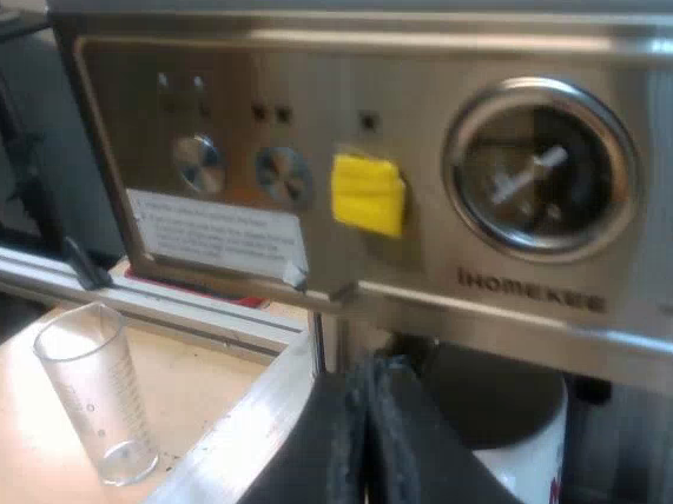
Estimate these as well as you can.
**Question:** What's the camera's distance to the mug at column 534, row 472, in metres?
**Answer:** 0.278 m

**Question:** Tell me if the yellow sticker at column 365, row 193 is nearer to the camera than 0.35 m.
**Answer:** yes

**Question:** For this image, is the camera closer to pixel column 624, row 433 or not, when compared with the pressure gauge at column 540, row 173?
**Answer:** no

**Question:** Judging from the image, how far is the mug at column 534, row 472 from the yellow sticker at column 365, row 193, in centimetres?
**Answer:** 15.1 cm

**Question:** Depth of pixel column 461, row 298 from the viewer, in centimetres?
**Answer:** 19.7 cm

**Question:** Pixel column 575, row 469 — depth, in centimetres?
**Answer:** 34.9 cm

